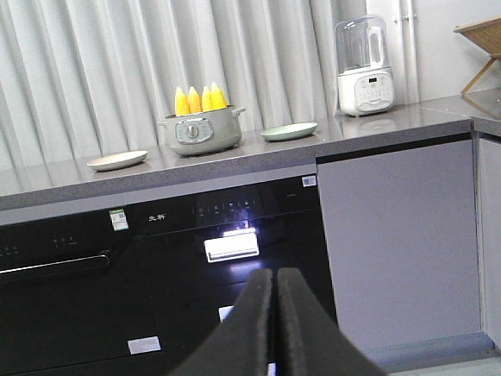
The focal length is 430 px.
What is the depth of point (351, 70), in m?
1.659
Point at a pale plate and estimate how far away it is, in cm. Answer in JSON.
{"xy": [114, 161], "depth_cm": 138.9}
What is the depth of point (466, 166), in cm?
127.6
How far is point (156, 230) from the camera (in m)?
1.325
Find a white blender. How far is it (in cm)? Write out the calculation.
Position in the image: (365, 77)
Edges: (356, 18), (368, 113)
Apparent span = sqrt((368 - 356)**2 + (113 - 18)**2) = 96 px
Physical span ~ 36.2 cm
Depth = focal length * physical span / apparent span = 430 * 36.2 / 96 = 162.1 cm
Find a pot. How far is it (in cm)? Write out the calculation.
Position in the image: (208, 131)
Edges: (168, 137), (238, 126)
Apparent span = sqrt((238 - 168)**2 + (137 - 126)**2) = 71 px
Physical span ~ 23.3 cm
Depth = focal length * physical span / apparent span = 430 * 23.3 / 71 = 141.1 cm
